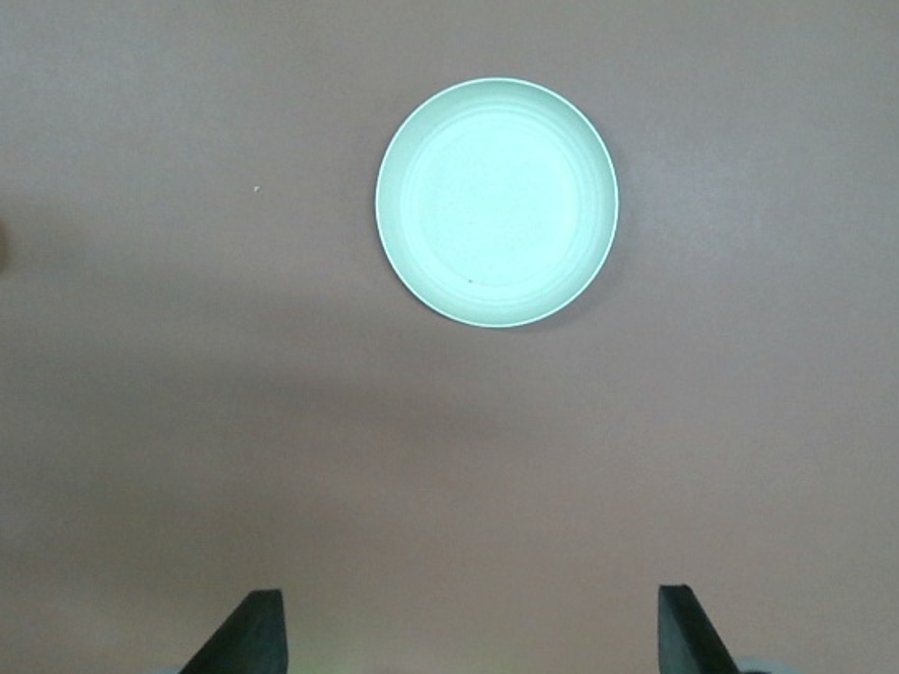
the pale green plate physical width - 22.9 centimeters
the pale green plate range from camera - 60.4 centimeters
